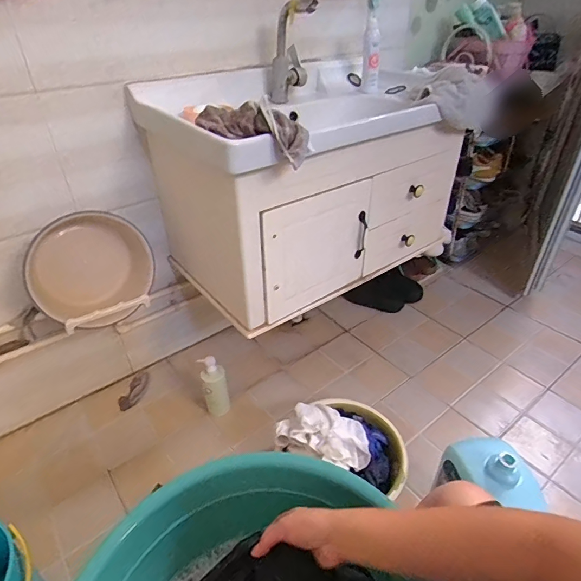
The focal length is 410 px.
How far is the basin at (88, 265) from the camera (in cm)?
100.5
